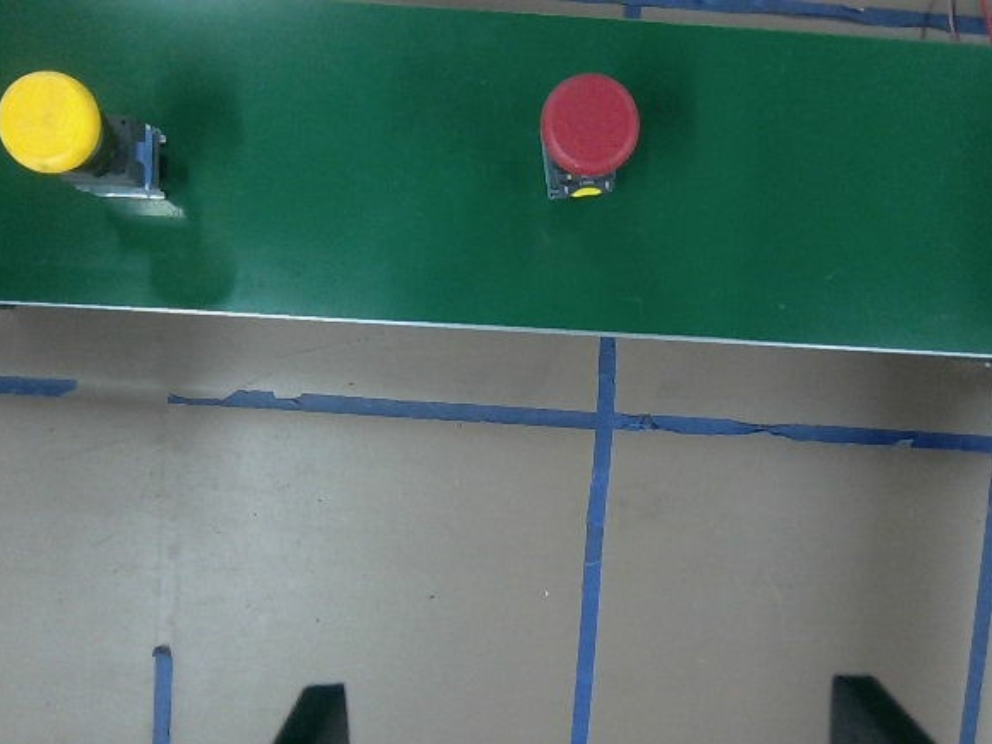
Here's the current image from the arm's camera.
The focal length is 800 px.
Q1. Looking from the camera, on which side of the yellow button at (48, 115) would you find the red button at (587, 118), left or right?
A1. right

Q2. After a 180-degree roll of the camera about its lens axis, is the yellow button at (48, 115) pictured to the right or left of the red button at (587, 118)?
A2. right

